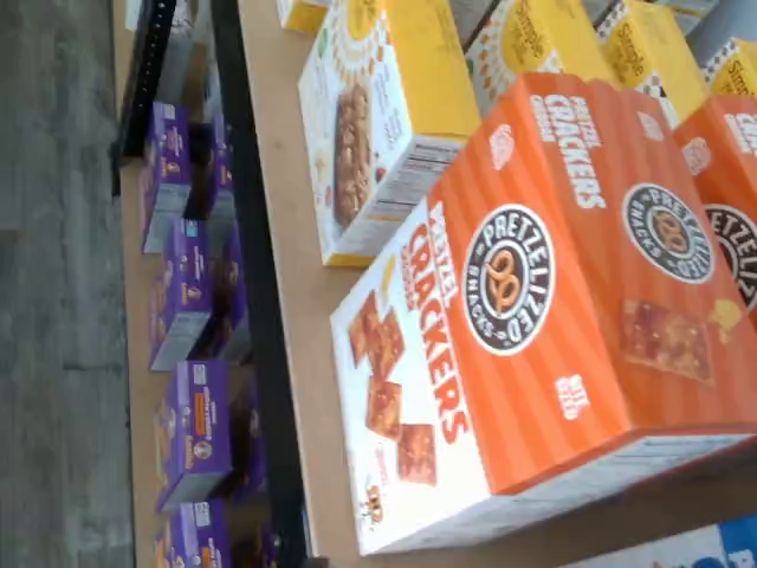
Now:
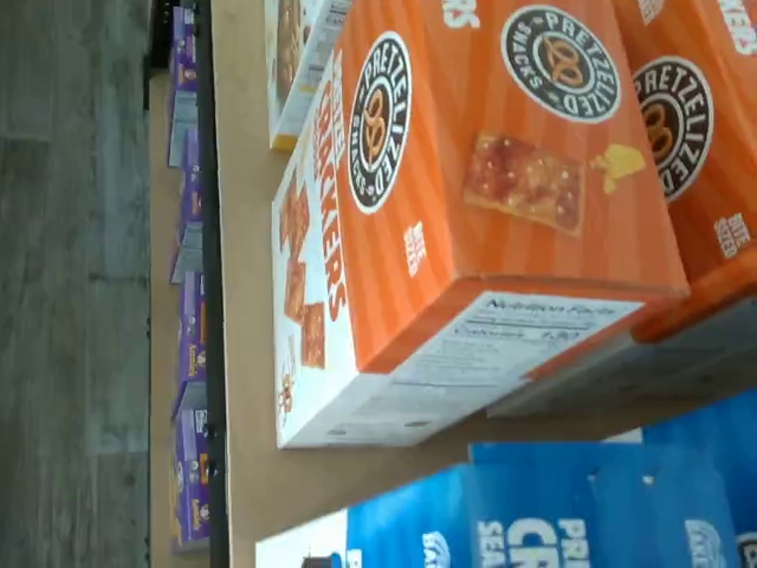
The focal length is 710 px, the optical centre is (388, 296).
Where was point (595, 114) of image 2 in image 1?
[701, 274]
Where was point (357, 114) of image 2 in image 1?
[475, 264]
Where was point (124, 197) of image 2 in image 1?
[97, 283]
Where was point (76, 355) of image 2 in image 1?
[52, 449]
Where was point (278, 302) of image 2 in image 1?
[352, 414]
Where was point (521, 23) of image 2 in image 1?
[634, 201]
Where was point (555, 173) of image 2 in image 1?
[686, 331]
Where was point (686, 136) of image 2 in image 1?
[741, 273]
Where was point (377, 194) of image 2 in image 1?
[512, 341]
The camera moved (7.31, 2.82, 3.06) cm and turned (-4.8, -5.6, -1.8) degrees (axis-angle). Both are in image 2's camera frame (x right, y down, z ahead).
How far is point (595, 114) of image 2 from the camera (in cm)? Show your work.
Match in image 1: (701, 274)
Lens distortion: small
Without the rotation = (701, 274) rotated by (4.8, 5.6, 1.8) degrees = (792, 223)
Disparity in x = 792 − 595 = 197 px
Pixels from centre = 792 − 388 = 404 px
Depth = (focal length × move right − pixels from centre × move ahead) / disparity = (710 × 7.31 − 404 × 3.06) / 197 = (5190.1 − 1236.24) / 197 = 3953.86 / 197 = 20.1 cm
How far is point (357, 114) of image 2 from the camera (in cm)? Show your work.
Match in image 1: (475, 264)
Lens distortion: small
Without the rotation = (475, 264) rotated by (4.8, 5.6, 1.8) degrees = (549, 207)
Disparity in x = 549 − 357 = 192 px
Pixels from centre = 549 − 388 = 161 px
Depth = (focal length × move right − pixels from centre × move ahead) / disparity = (710 × 7.31 − 161 × 3.06) / 192 = (5190.1 − 492.66) / 192 = 4697.44 / 192 = 24.5 cm
